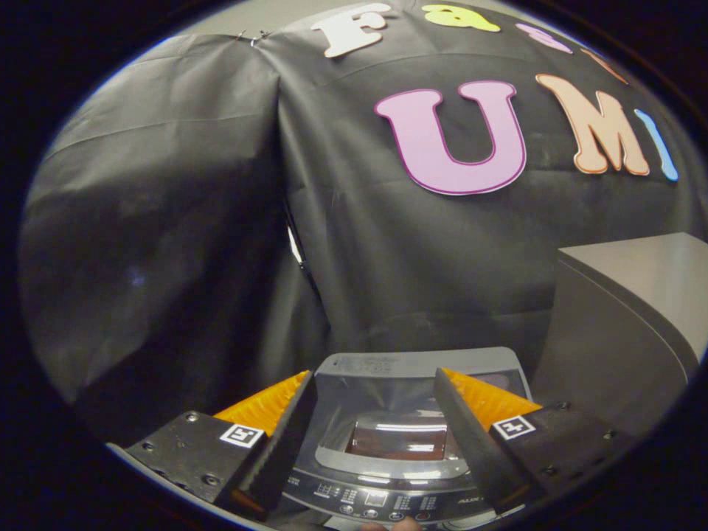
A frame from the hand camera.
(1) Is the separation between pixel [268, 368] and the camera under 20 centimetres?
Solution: no
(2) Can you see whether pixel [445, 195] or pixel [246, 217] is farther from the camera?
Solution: pixel [246, 217]
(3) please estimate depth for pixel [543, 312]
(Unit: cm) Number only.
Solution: 31
